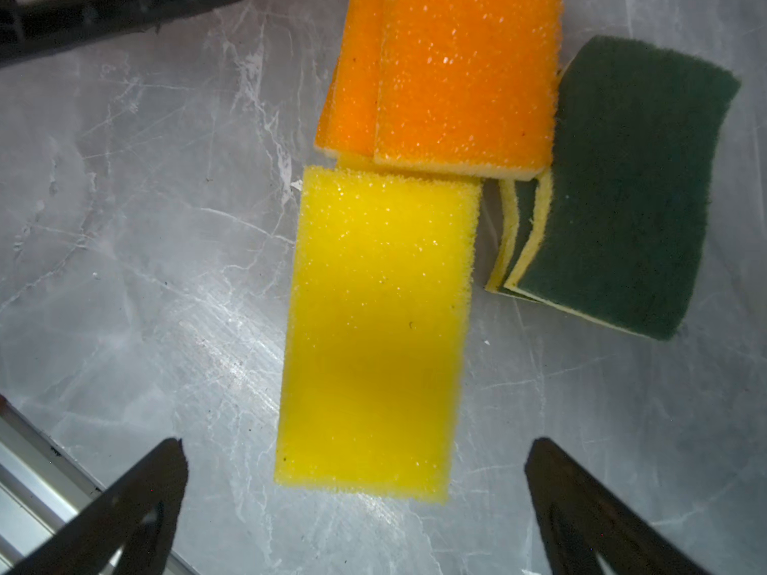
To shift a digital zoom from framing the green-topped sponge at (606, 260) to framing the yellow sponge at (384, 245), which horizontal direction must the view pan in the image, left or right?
left
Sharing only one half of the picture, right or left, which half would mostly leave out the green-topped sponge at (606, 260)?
left
